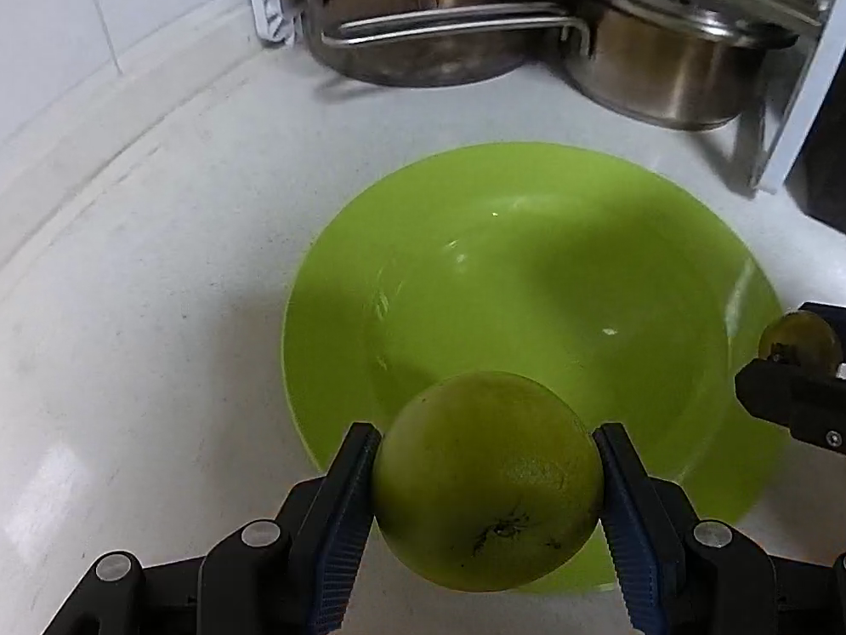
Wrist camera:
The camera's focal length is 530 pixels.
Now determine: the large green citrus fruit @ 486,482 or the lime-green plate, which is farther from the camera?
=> the lime-green plate
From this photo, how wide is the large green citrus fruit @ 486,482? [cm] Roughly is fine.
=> 5 cm
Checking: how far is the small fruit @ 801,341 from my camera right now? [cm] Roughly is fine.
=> 13 cm
